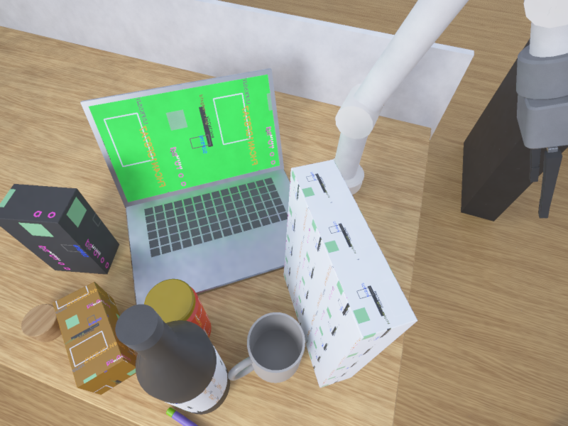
[request] Between the mug seen at (x=272, y=348) and the cylinder seen at (x=41, y=324), how far is it? Use a full sentence.
[reply] The estimated distance from the mug seen at (x=272, y=348) to the cylinder seen at (x=41, y=324) is 351 millimeters.
[request] Measure the box seen at (x=58, y=228) to the surface at (x=226, y=318), straight line. Use a full sentence.
[reply] A string stretched from the box seen at (x=58, y=228) to the surface at (x=226, y=318) would measure 280 millimeters.
[request] Distance of the surface at (x=289, y=241) from the lens? Use a full sentence.
[reply] From where the picture was taken, the surface at (x=289, y=241) is about 470 millimeters away.
[request] Can you tell how far the cylinder seen at (x=41, y=324) is from the camera? Use a full sentence.
[reply] The estimated depth of the cylinder seen at (x=41, y=324) from the camera is 501 millimeters.
[request] What's the range from the camera to the laptop seen at (x=198, y=179)? Use a full sentence.
[reply] From where the picture was taken, the laptop seen at (x=198, y=179) is about 676 millimeters away.
[request] How long would a straight line from the laptop seen at (x=198, y=179) to the surface at (x=26, y=254) be? Use a full sentence.
[reply] In the real scene, the laptop seen at (x=198, y=179) and the surface at (x=26, y=254) are separated by 335 millimeters, point to point.
[request] What is the distance between the camera and the box seen at (x=58, y=228)? Use a full sentence.
[reply] The z-distance from the camera to the box seen at (x=58, y=228) is 461 millimeters.
[request] Work out which of the surface at (x=102, y=185) and the mug seen at (x=272, y=348) is closer to the camera. Use a full sentence.
[reply] Of the surface at (x=102, y=185) and the mug seen at (x=272, y=348), the one in front from the camera's view is the mug seen at (x=272, y=348).
